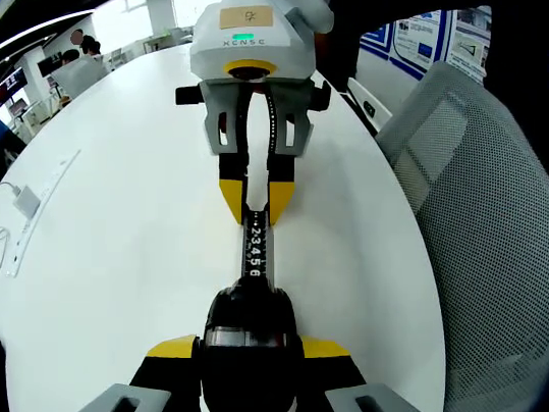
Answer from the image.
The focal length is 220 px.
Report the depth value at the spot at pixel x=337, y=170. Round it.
Estimated at 27 cm.

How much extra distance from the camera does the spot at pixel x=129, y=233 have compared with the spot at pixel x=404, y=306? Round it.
3 cm, approximately.

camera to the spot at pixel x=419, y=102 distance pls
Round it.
26 cm from the camera.

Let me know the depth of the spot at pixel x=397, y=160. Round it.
32 cm, roughly.

